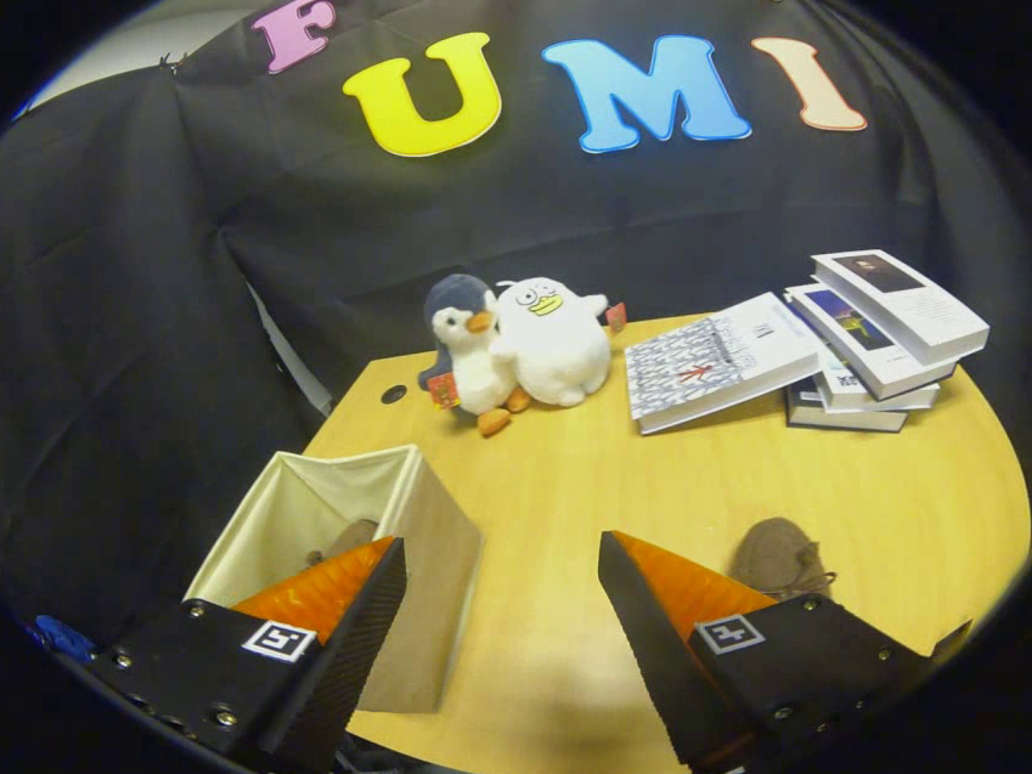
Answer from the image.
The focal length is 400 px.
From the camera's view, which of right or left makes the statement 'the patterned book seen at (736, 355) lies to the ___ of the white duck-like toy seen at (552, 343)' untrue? left
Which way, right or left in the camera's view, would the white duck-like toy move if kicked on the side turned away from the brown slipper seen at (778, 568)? right
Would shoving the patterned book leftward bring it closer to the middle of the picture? yes
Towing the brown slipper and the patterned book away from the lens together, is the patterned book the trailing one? no
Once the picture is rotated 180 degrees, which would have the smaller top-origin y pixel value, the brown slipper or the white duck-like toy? the brown slipper
